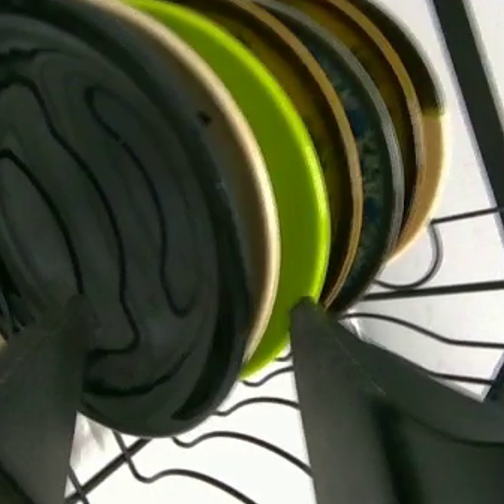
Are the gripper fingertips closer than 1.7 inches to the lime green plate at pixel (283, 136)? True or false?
False.
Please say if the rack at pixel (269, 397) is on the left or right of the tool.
Right.
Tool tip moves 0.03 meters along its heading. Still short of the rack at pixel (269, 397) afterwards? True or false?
True.
